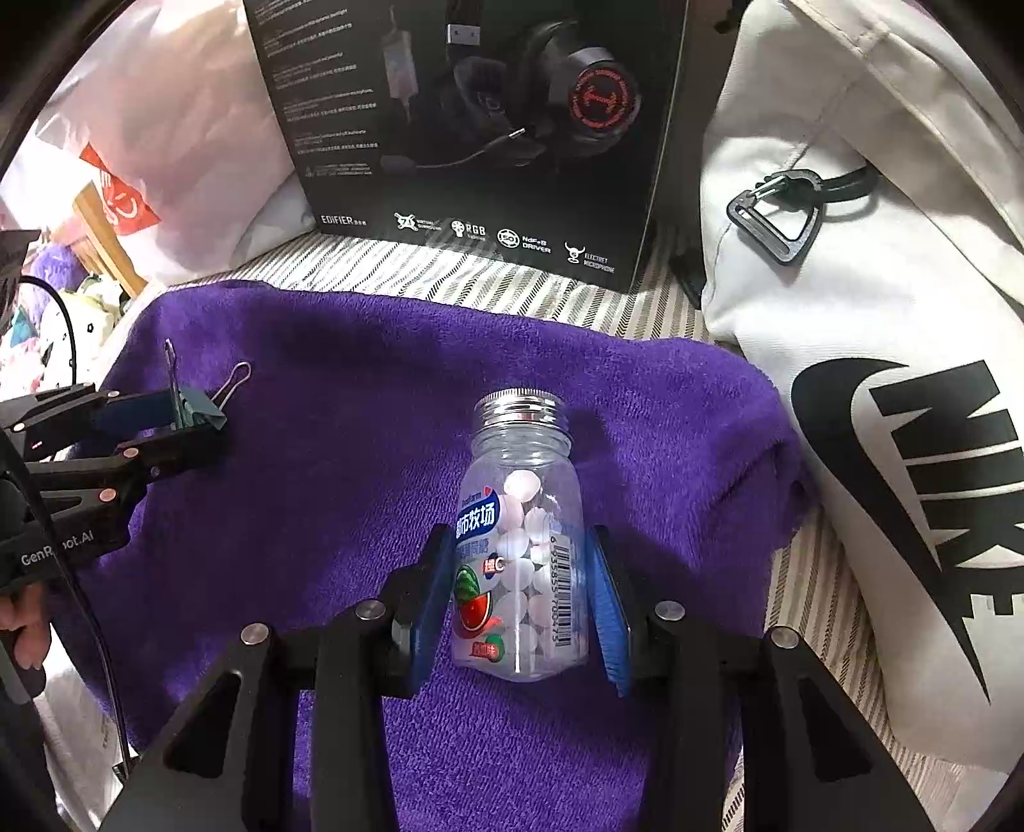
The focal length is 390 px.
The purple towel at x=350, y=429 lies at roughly 15 centimetres from the camera.
